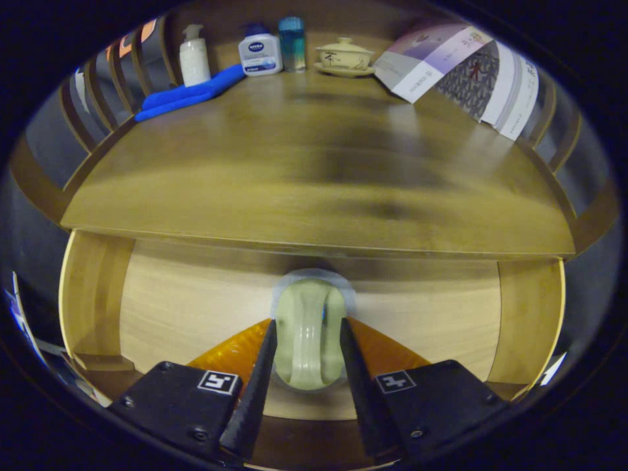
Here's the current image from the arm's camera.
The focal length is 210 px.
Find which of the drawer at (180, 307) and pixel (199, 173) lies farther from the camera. the drawer at (180, 307)
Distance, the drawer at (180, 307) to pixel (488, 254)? around 10 inches
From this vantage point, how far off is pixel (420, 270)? around 7 inches
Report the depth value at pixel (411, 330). around 7 inches
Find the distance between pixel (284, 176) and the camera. around 4 inches
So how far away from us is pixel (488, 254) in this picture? around 3 inches
